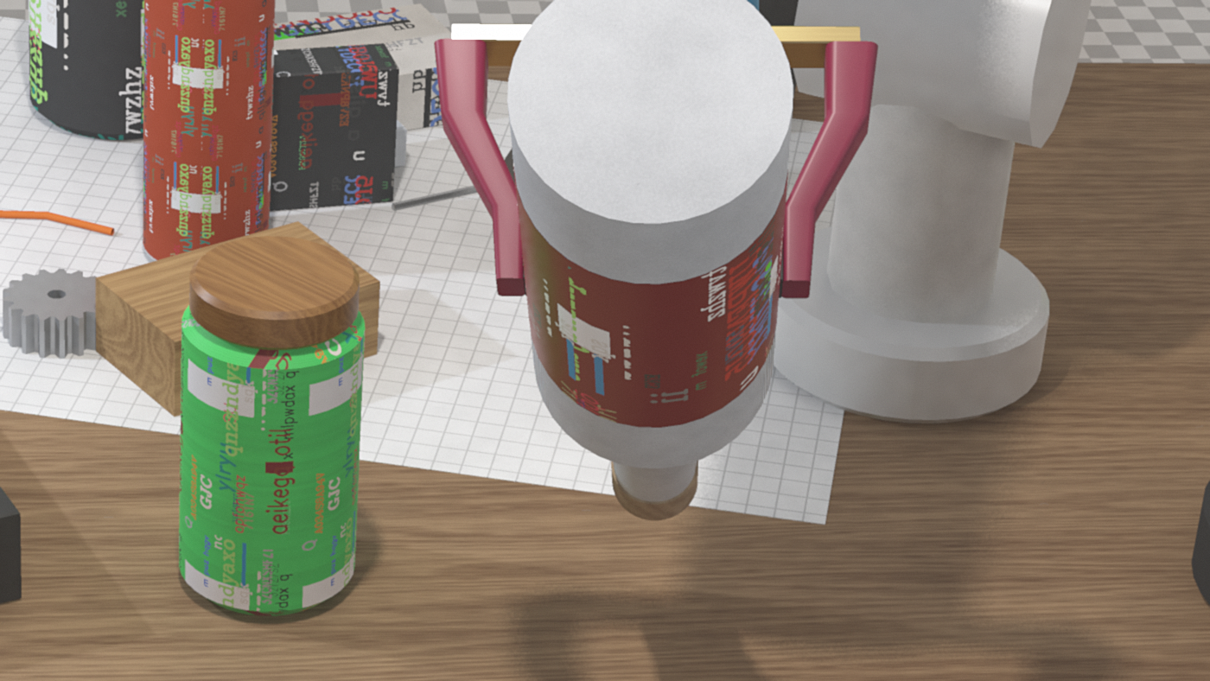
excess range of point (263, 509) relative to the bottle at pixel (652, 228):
29 cm
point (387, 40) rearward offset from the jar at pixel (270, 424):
41 cm
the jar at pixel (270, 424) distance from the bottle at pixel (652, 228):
31 cm
